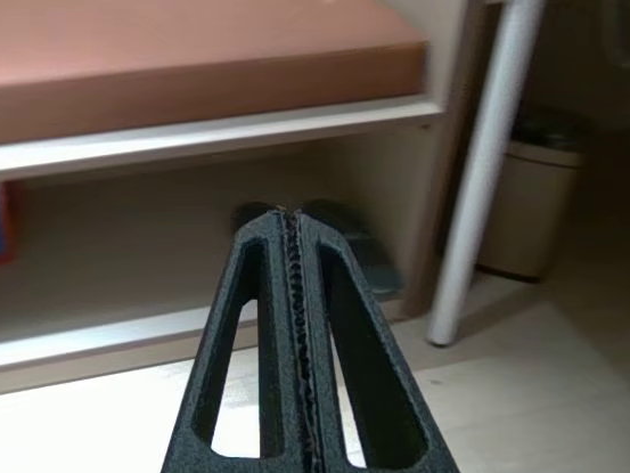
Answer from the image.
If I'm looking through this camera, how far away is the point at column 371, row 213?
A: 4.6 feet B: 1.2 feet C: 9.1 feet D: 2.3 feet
A
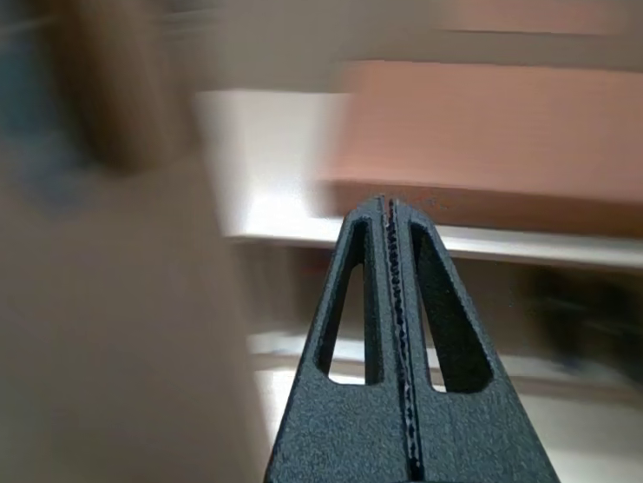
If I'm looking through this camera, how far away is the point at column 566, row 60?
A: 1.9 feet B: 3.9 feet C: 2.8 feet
B
